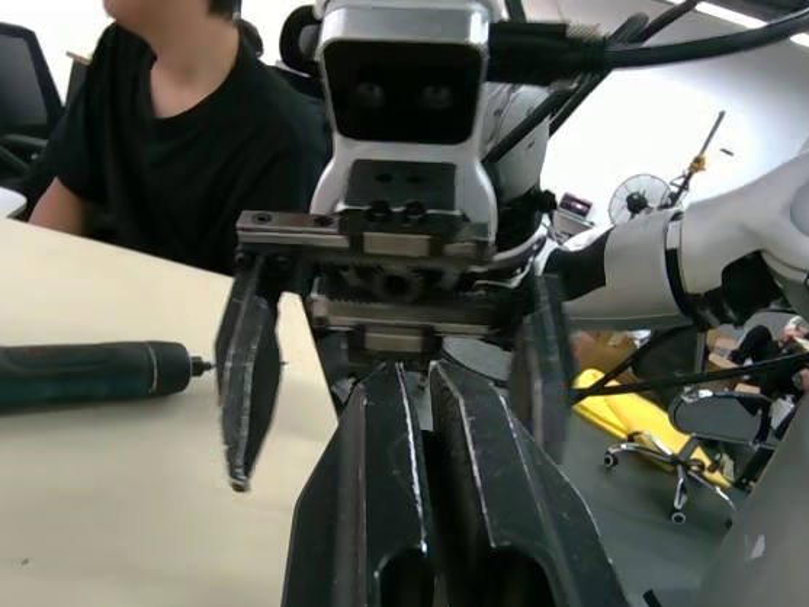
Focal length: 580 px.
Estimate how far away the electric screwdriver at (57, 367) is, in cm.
35.4
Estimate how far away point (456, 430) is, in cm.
7.2
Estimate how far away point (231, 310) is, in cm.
15.5
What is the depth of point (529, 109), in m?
0.236
